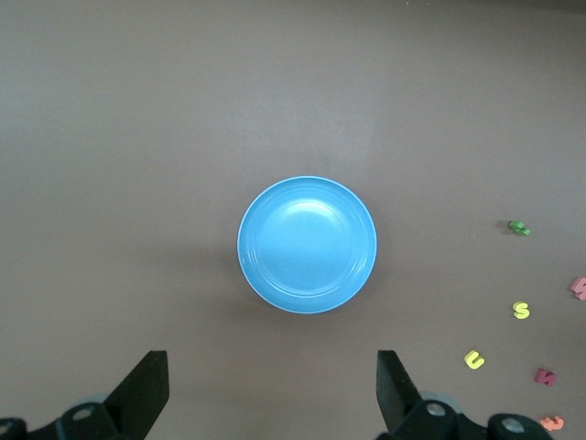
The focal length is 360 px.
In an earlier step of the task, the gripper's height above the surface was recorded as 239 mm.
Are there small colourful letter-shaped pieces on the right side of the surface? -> Yes, several small colourful letter-shaped pieces lie on the right side.
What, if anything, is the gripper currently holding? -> Nothing
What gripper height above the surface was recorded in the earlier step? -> 239 mm
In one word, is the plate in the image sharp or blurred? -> Sharp
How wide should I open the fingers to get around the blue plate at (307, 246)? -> Around 0.198 m across.
